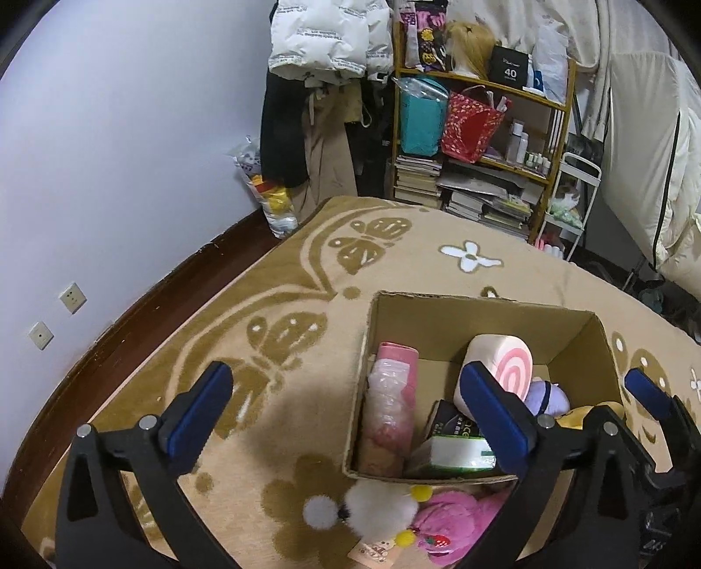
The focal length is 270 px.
Question: For my depth test, please say which of the open cardboard box at pixel [482, 306] and the tan patterned carpet at pixel [263, 350] is the farther object.
Answer: The tan patterned carpet, by depth.

Question: Quick one: depth of the spot at [325, 384], in metres? Roughly is fine.
Answer: Close to 0.28 metres.

Question: Depth order question: does the green pack at pixel [455, 453] come after the purple plush at pixel [547, 396] going away from the camera? Return a boolean.
Answer: false

Question: For the log: distance between the open cardboard box at pixel [482, 306] and the tan patterned carpet at pixel [263, 350], in metres? Roughly is fine.
Answer: Close to 0.25 metres.

Question: 0.36 metres — is the pink wrapped roll at pixel [392, 394] closer than that to the camera? Return a boolean.
Answer: true

